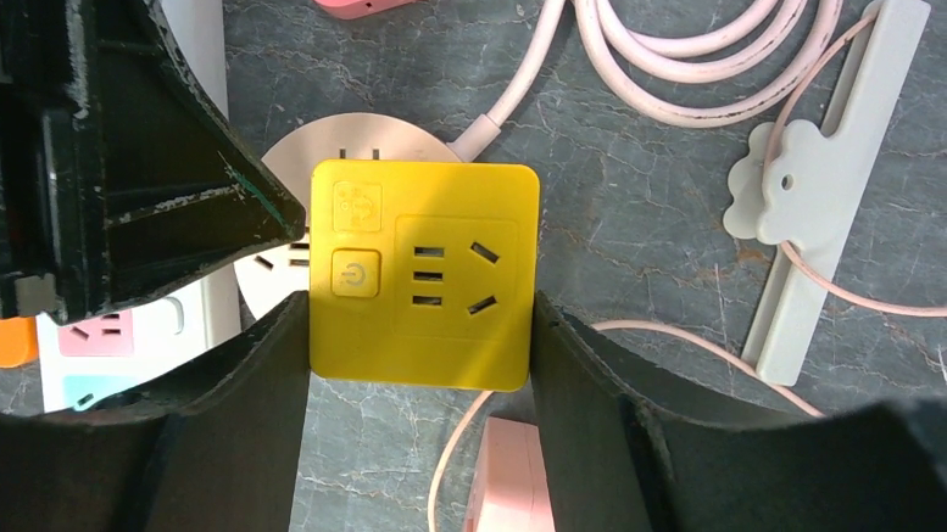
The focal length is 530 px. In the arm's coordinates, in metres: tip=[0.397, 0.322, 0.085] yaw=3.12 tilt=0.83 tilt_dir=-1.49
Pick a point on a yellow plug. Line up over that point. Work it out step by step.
Yellow plug: pixel (424, 227)
Going straight down, the gripper lands at: (421, 300)
Error right in the picture ≈ 0.003 m
Error up in the picture ≈ 0.022 m
Picture right, in the arm's axes = (cos(yaw), sin(yaw)) = (cos(3.12), sin(3.12)) = (-1.000, 0.022)
Picture up, in the arm's axes = (-sin(yaw), cos(yaw)) = (-0.022, -1.000)
Move = error right × picture right + error up × picture up = 0.003 × (-1.000, 0.022) + 0.022 × (-0.022, -1.000) = (-0.003, -0.022) m
New position = tip + move = (0.397, 0.322) + (-0.003, -0.022) = (0.394, 0.300) m
Distance to move = √((-0.003)² + (-0.022)²) = 0.022 m
Lined up to begin with (within 0.02 m)? 0.022 ≥ 0.02, so no
